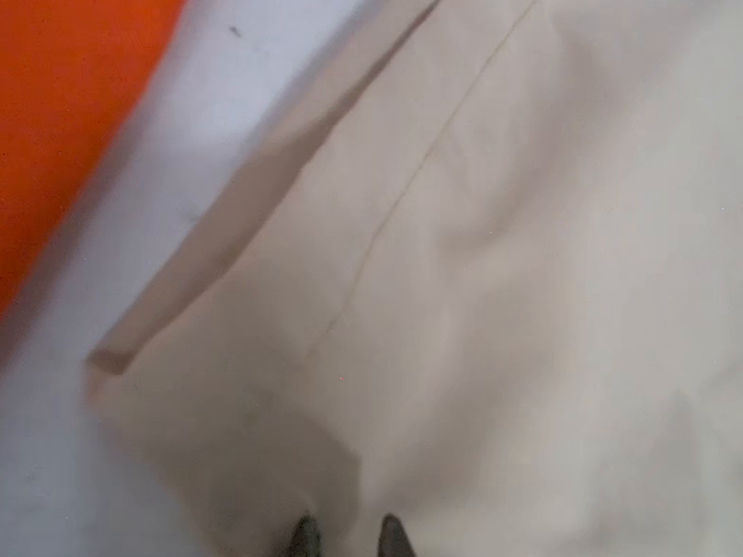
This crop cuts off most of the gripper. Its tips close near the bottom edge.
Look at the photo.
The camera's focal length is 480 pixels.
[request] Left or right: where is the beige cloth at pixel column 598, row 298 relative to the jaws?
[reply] Right.
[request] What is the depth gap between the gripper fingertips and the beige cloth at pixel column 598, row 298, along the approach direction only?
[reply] Approx. 47 mm.
